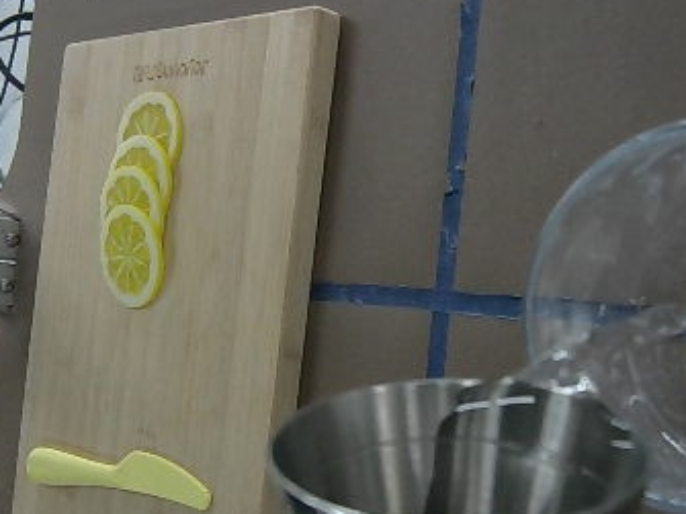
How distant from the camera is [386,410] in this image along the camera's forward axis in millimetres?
186

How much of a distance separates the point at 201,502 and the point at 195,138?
198 mm

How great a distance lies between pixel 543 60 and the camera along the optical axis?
404mm

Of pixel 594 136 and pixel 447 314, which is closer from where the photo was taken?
pixel 594 136

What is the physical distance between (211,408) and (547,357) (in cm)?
35.6

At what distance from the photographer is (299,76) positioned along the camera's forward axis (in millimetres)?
483

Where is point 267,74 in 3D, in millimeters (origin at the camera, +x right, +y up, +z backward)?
(-39, 95, -500)

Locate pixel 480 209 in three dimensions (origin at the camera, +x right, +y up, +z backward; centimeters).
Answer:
(6.1, 2.1, -41.9)

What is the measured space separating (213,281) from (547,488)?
1.174 feet

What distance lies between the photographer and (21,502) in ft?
2.047

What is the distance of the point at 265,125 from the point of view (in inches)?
19.56

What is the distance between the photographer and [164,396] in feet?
1.748

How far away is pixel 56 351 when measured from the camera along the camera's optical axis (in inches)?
24.15

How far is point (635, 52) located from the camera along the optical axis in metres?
0.374

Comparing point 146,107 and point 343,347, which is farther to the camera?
point 146,107

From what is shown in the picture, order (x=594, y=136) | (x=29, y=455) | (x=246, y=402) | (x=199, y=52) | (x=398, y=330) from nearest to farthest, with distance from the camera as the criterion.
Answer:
(x=594, y=136), (x=398, y=330), (x=246, y=402), (x=199, y=52), (x=29, y=455)

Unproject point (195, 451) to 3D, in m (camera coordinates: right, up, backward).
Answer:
(-0.078, -0.104, -0.510)

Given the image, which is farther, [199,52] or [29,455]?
[29,455]

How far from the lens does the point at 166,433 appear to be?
1.732 ft

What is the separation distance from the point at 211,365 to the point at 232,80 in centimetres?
15.3

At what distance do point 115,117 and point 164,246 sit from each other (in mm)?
101

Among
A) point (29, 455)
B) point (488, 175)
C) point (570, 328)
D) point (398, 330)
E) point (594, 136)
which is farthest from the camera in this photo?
point (29, 455)

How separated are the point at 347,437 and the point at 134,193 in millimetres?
396
